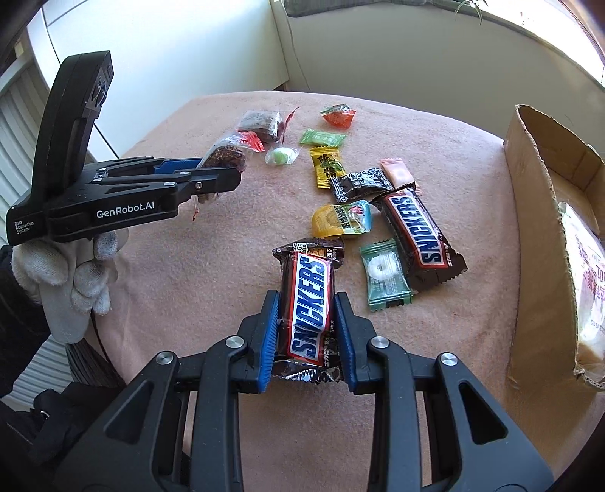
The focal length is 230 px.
From this vantage point, how far off is pixel (433,128)?
A) 6.0 centimeters
B) 11.4 centimeters
C) 3.2 centimeters
D) 21.6 centimeters
-> D
From this vantage point, how far off is pixel (212,423)?
A) 13.0 centimeters
B) 23.0 centimeters
C) 7.4 centimeters
D) 4.2 centimeters
-> D
From this vantage point, how far off is pixel (171,128)?
A) 74.9 centimeters
B) 159.6 centimeters
C) 35.1 centimeters
-> C
From this vantage point, how far off is pixel (195,225)?
A) 19.4 centimeters
B) 40.0 centimeters
C) 13.5 centimeters
D) 27.8 centimeters
-> A
